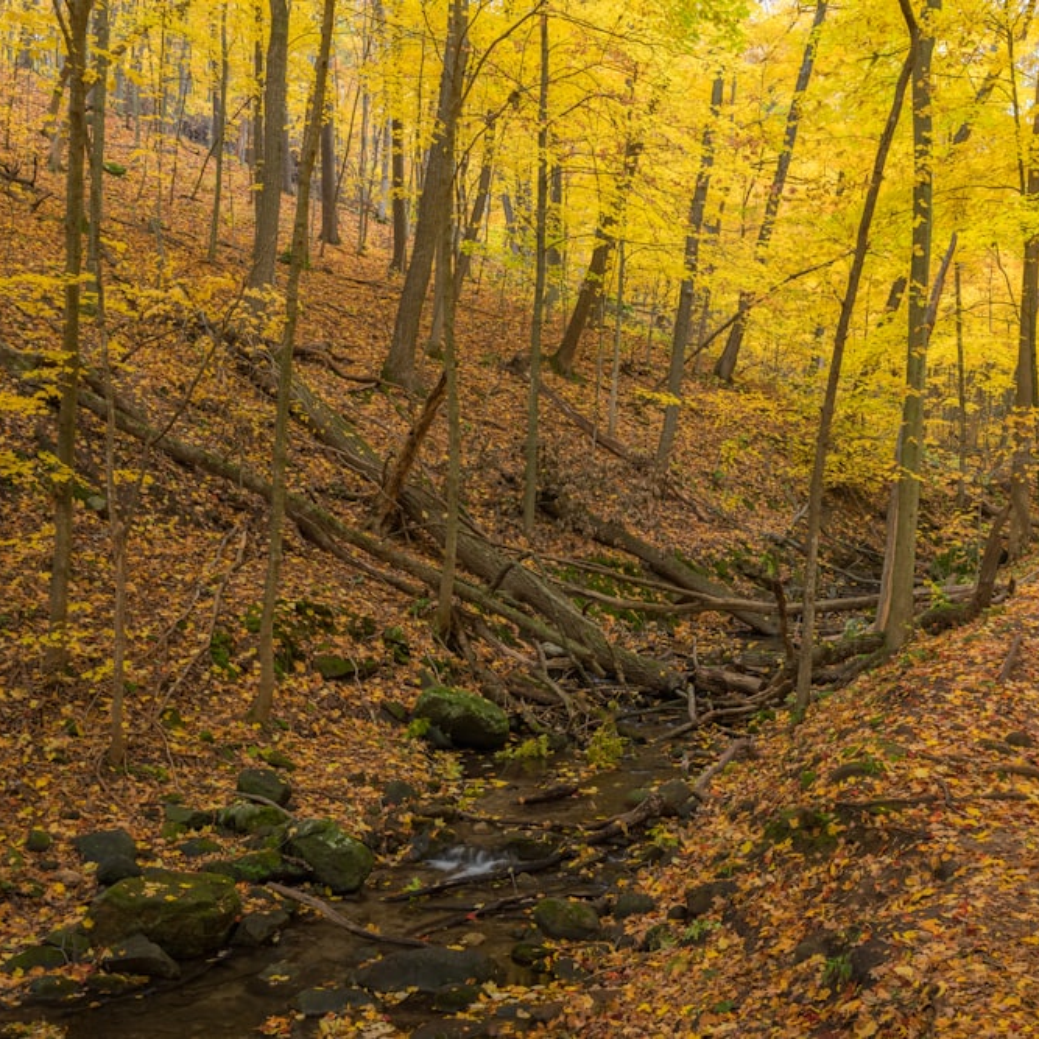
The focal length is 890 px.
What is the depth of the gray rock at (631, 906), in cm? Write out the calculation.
Endpoints: (613, 910), (655, 901)
True span ≈ 36.9 cm
Span in pixels = √((655 - 613)² + (910 - 901)²) = 43 px
Distance from the camera = focal length · true span / span in pixels = 890 · 36.9 / 43 = 763.7 cm
